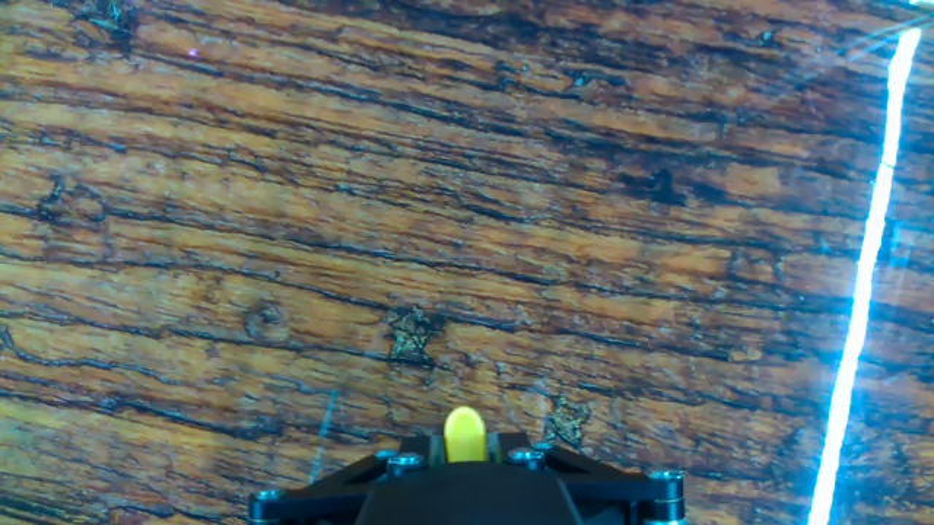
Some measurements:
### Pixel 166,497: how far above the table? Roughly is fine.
Its height is 0 millimetres.

